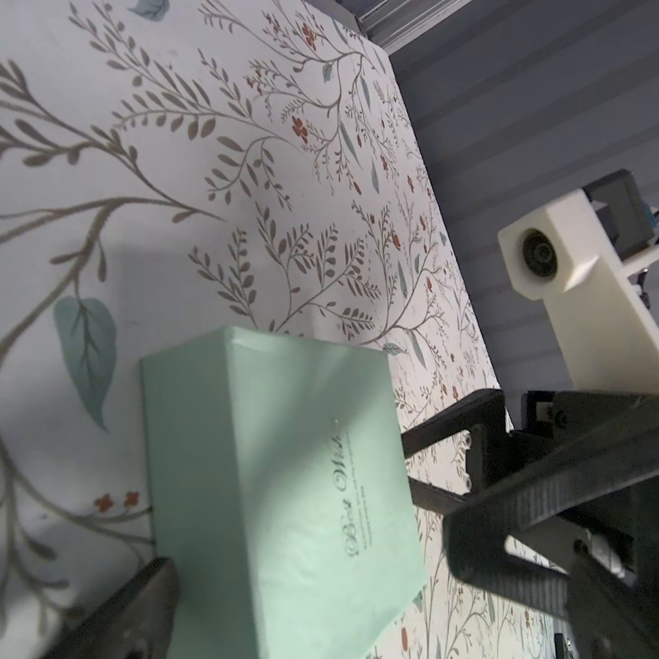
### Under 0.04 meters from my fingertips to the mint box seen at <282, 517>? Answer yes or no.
Yes

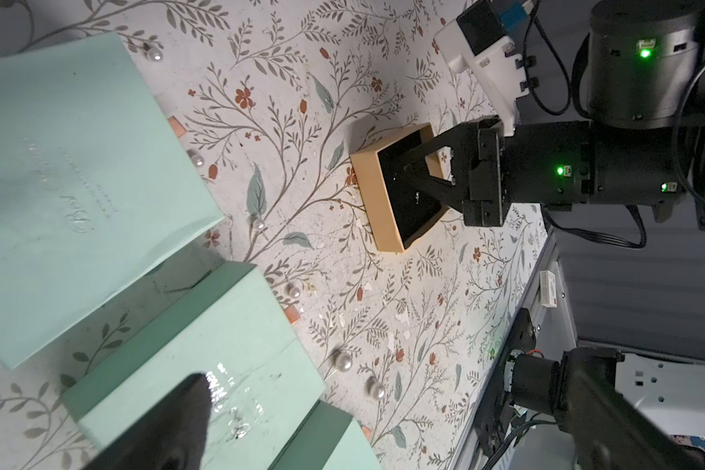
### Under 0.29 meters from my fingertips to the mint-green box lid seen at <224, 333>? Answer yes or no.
Yes

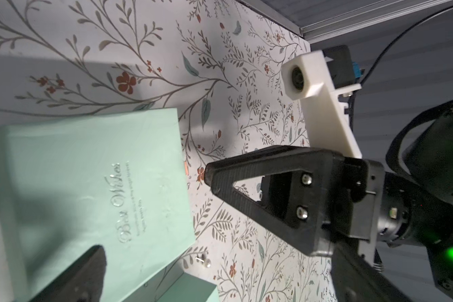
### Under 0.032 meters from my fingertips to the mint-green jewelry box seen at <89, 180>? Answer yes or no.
No

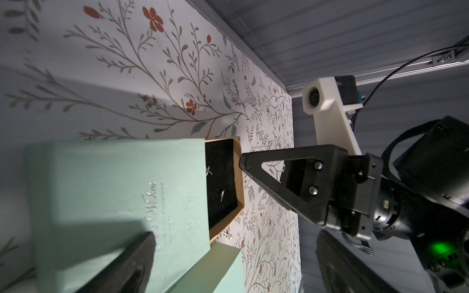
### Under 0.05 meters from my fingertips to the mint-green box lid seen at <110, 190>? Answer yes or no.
No

